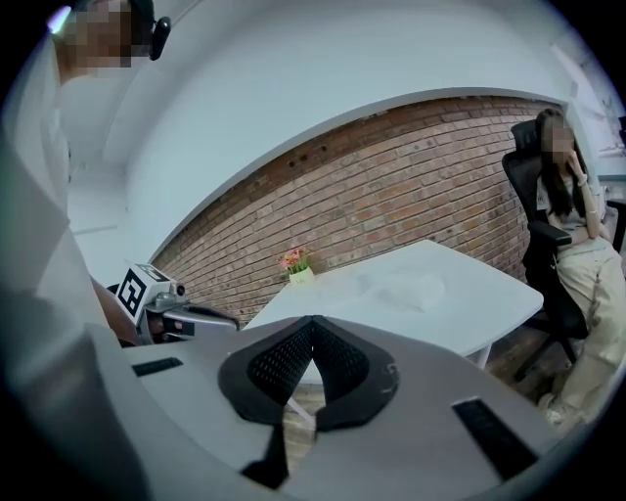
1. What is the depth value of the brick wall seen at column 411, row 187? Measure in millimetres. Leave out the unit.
627
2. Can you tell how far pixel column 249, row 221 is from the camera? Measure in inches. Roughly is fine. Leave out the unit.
35
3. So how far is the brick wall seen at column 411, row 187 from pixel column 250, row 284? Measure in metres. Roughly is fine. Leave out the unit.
1.13
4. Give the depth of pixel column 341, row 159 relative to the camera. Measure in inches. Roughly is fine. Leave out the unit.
27
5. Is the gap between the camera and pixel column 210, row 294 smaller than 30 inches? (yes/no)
No.
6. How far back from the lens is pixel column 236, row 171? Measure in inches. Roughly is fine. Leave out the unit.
27
